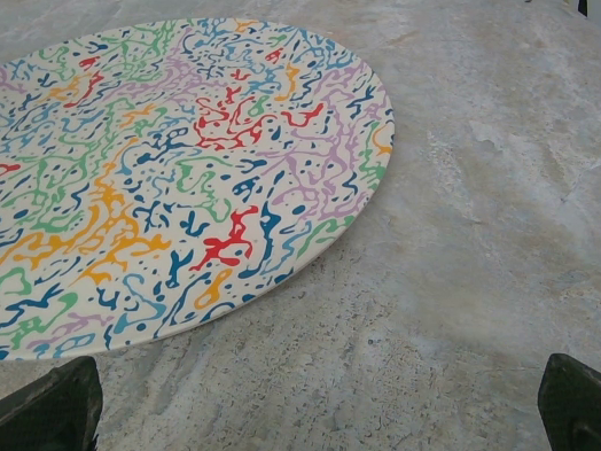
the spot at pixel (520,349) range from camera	0.143 metres
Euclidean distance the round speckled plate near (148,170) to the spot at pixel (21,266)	0.066 metres
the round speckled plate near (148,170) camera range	0.211 metres
